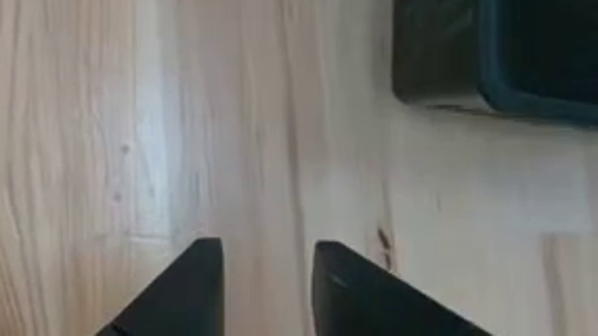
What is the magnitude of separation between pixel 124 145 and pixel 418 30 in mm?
78

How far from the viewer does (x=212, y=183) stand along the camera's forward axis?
0.16 metres

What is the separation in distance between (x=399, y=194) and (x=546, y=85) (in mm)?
61

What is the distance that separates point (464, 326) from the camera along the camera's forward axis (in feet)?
0.26

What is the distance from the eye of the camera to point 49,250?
5.71 inches

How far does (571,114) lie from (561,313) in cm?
7.7

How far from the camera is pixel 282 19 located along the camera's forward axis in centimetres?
17.8

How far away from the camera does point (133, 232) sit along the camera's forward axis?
0.15 m

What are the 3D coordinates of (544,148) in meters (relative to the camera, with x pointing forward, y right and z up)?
(0.211, 0.071, 0.006)

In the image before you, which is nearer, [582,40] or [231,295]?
[231,295]

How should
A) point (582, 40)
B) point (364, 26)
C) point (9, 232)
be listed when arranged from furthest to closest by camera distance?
point (582, 40) → point (364, 26) → point (9, 232)

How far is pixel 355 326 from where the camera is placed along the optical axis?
85 mm

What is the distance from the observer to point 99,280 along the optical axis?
0.15 m

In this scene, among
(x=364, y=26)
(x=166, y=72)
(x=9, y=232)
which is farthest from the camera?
(x=364, y=26)

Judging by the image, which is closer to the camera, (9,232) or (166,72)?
(9,232)

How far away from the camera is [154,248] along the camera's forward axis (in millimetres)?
156

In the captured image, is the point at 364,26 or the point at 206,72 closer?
the point at 206,72

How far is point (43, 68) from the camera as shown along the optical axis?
14.9cm

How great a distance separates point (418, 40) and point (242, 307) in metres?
0.08

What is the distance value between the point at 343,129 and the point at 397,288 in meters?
0.10

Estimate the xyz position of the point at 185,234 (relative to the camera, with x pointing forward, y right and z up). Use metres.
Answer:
(0.159, -0.027, -0.016)

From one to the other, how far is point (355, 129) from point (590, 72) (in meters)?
0.08

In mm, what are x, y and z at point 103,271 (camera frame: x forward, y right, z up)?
(150, -44, -23)
